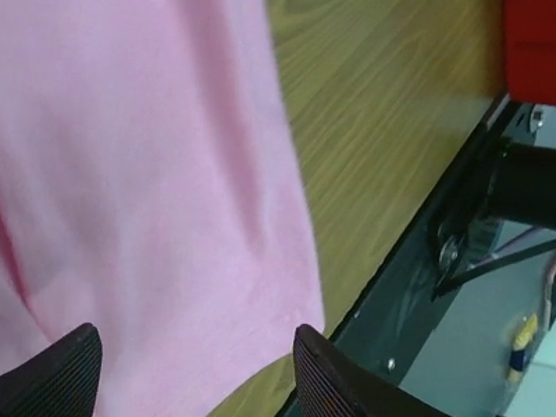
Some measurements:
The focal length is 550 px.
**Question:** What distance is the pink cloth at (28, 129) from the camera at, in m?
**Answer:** roughly 0.152 m

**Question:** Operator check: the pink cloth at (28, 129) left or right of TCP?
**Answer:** left

